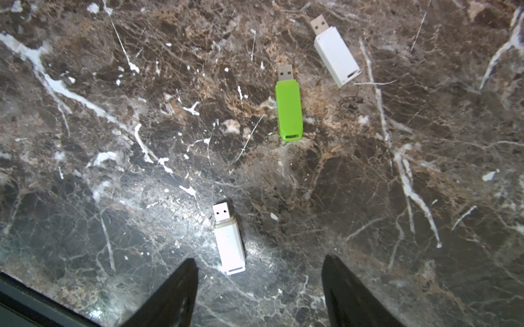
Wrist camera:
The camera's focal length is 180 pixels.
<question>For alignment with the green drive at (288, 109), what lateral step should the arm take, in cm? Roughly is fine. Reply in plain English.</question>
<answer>In the left-right direction, the green drive at (288, 109) is displaced from the claw by 2cm to the right.</answer>
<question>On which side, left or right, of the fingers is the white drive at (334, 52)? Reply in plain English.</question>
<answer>To bring the tool in line with the white drive at (334, 52), nudge it right.</answer>
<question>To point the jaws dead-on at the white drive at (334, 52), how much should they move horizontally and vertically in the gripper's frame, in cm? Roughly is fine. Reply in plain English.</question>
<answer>Aligning the claw with the white drive at (334, 52) in the tool frame takes 6cm to the right and 10cm up.</answer>
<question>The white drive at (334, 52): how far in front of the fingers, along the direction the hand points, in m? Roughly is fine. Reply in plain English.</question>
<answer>The forward offset of the white drive at (334, 52) from the gripper's fingertips along the gripper's axis is 0.10m.</answer>
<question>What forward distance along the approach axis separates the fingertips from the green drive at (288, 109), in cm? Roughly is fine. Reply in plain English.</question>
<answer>The axial distance from the jaws to the green drive at (288, 109) is 8cm.</answer>
